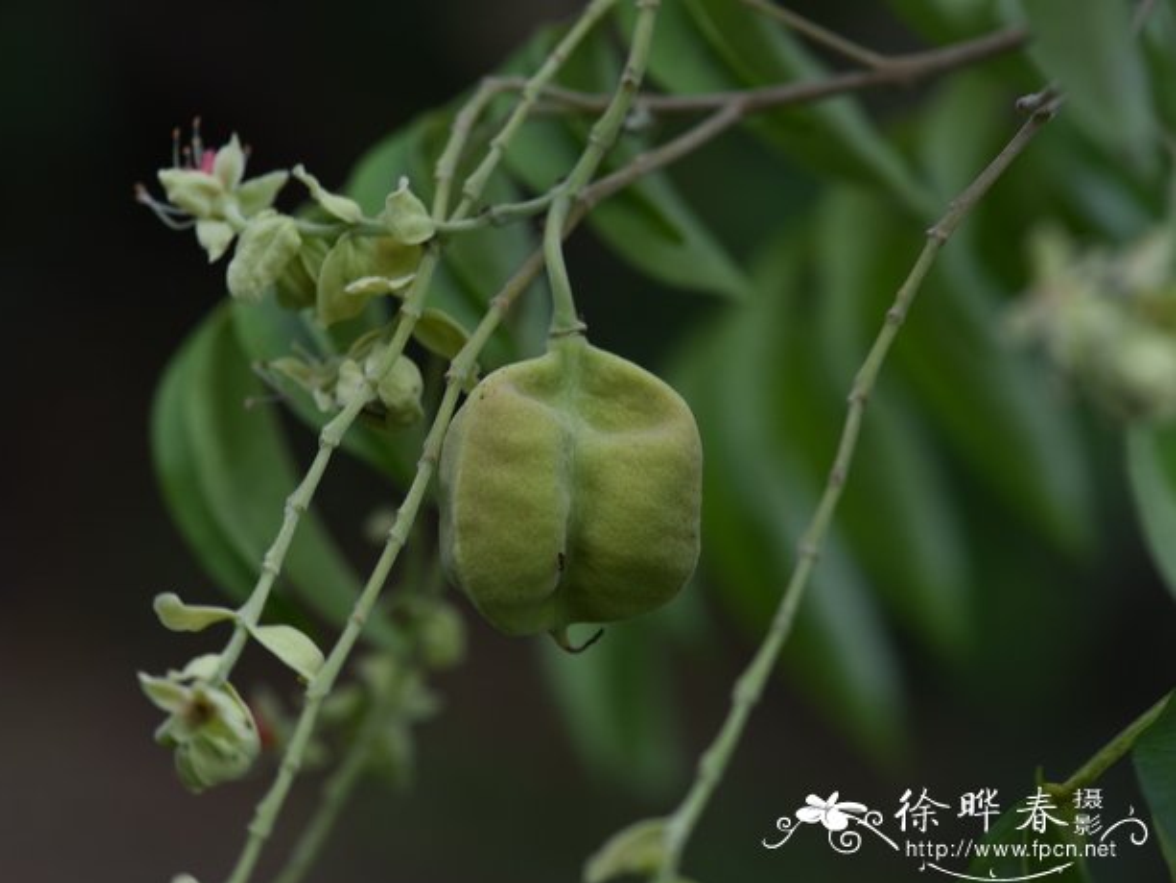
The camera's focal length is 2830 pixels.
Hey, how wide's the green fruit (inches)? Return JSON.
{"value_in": 1.2}
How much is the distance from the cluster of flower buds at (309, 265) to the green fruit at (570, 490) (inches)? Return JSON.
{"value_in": 1.7}
